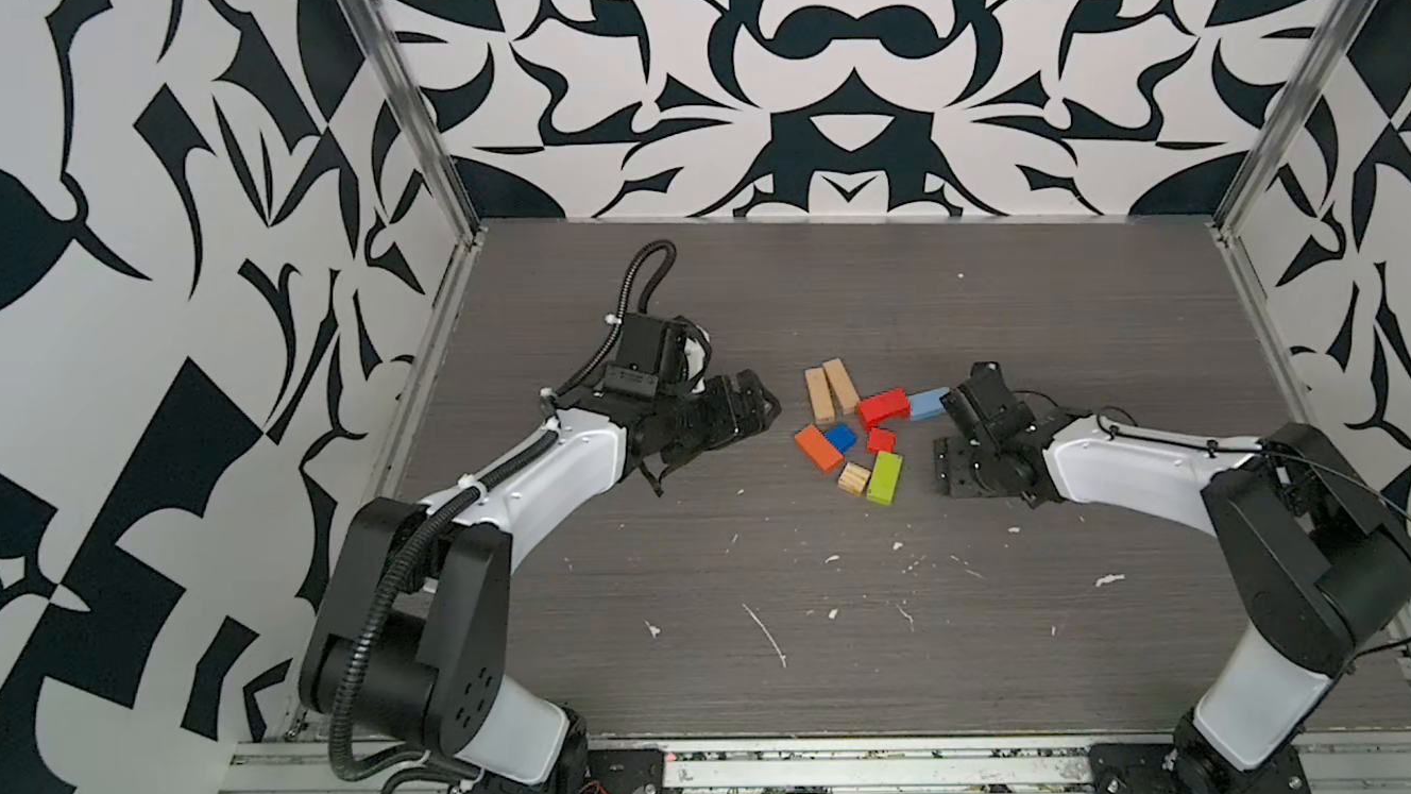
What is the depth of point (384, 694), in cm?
43.8
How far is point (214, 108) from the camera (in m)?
0.76
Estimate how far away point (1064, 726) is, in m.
0.79
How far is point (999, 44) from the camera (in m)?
1.06
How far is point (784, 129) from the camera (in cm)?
115.3
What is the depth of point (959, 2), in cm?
101.7
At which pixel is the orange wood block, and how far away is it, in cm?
(809, 438), 99.5 cm
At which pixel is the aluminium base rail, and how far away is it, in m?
(726, 790), 0.763 m
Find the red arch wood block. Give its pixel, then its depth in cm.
(886, 406), 99.9 cm
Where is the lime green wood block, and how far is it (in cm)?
(886, 470), 95.6 cm
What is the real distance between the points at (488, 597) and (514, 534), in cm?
5.5
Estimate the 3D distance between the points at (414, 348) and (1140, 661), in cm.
100.9
